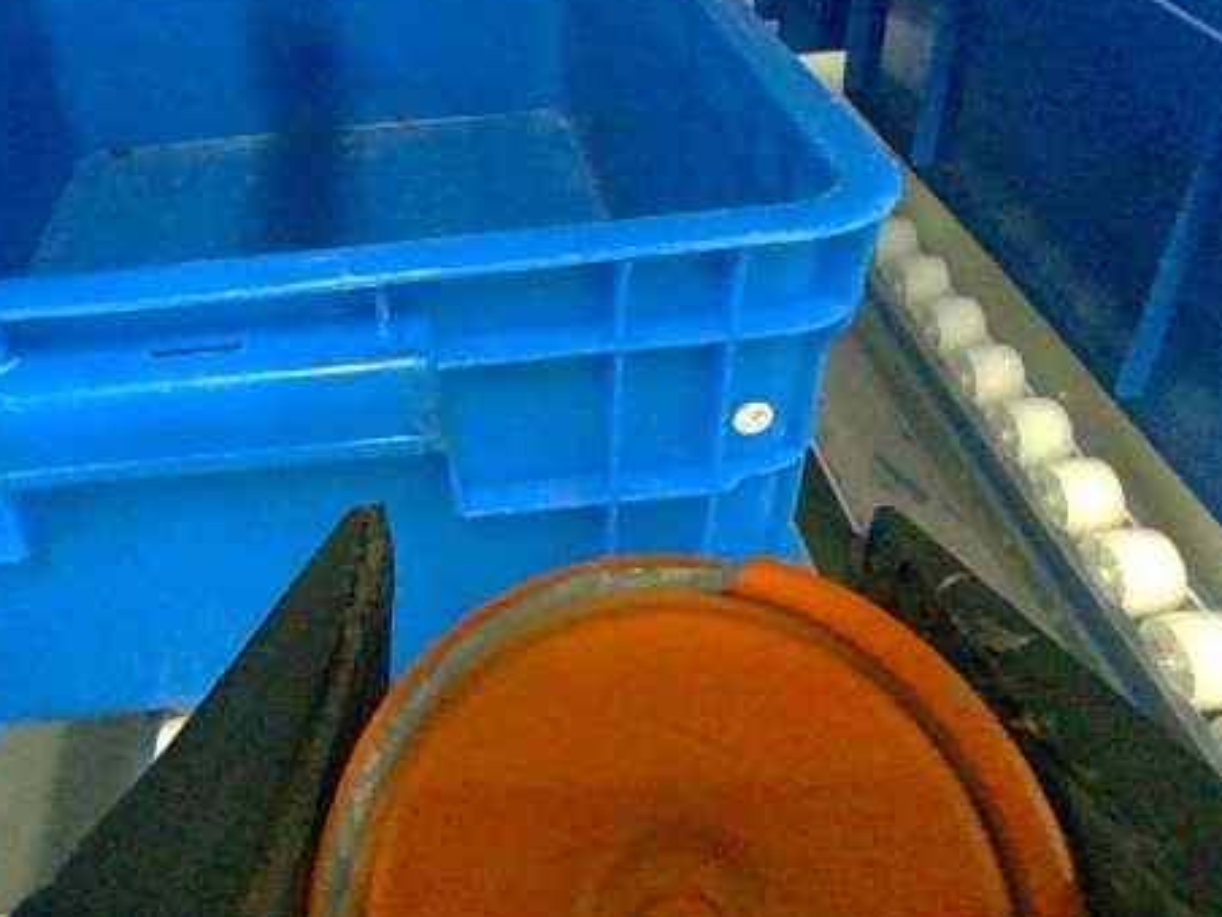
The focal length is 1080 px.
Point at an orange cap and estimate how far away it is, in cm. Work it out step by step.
Location: (652, 753)
Edges: (355, 757), (1020, 757)
Size in pixels = 1020 - 355 = 665 px
Real size ≈ 4.1 cm
Depth = focal length · real size / size in pixels = 1080 · 4.1 / 665 = 6.7 cm
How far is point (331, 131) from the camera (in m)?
0.650
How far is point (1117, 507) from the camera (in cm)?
39.4
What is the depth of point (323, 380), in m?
0.228
